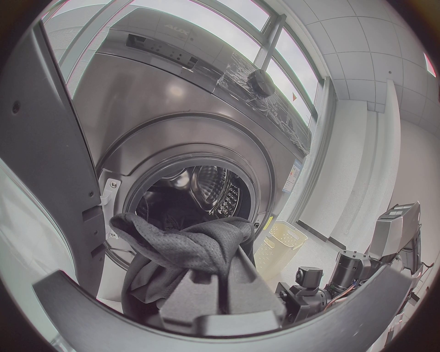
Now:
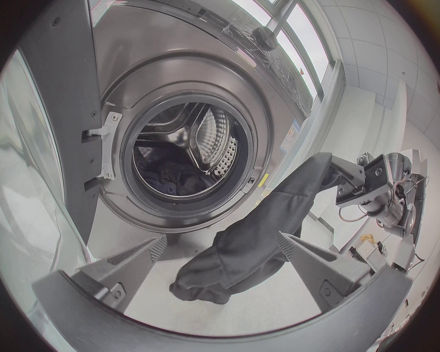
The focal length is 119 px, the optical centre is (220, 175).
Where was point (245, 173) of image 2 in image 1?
[250, 220]
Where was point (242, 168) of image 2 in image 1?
[246, 216]
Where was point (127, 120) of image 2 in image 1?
[126, 186]
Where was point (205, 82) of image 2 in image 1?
[203, 143]
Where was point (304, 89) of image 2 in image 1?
[302, 127]
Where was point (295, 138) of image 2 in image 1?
[296, 176]
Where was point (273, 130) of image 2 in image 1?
[274, 175]
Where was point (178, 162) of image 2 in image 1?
[180, 207]
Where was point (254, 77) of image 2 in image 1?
[253, 129]
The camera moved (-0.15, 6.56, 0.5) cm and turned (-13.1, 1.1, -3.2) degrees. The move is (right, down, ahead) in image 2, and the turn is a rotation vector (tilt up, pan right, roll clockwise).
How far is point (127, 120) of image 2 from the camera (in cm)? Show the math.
Match in image 1: (126, 186)
Lens distortion: too large to triangulate
Depth by eye ≈ 15.8 cm
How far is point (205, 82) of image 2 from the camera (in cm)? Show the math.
Match in image 1: (203, 143)
Lens distortion: too large to triangulate
Depth by eye ≈ 18.1 cm
